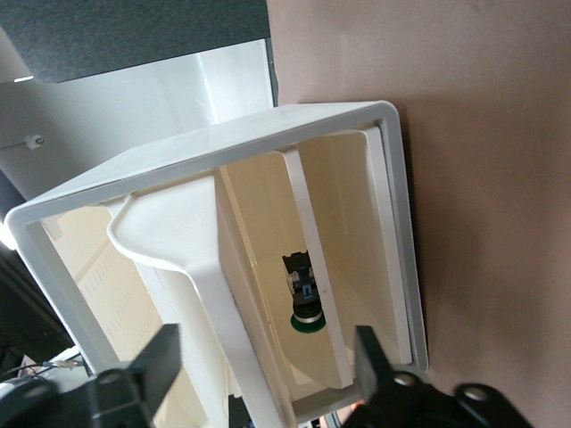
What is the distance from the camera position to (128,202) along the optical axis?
24.9 cm

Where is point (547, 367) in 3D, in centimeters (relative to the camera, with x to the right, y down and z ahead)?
(14.6, 8.5, 19.4)

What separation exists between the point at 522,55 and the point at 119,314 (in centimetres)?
38.0

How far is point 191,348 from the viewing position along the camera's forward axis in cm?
30.4

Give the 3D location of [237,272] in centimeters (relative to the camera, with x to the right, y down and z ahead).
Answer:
(-3.2, 3.5, 22.1)

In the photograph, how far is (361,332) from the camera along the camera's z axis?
0.142m

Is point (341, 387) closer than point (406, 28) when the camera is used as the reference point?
No

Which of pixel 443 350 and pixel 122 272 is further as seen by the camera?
pixel 122 272

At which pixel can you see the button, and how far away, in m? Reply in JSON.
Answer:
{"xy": [304, 299], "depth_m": 0.334}

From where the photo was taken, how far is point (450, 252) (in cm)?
25.9

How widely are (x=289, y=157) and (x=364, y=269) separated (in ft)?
0.617

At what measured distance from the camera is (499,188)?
194 mm

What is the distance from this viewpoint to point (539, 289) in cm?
18.4

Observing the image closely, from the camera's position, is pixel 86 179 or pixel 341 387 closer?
pixel 86 179

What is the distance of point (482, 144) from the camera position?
0.647ft

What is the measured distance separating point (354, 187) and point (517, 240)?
177 mm

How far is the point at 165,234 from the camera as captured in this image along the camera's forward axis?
208 mm

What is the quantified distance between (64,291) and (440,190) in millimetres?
291

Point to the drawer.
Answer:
(347, 204)
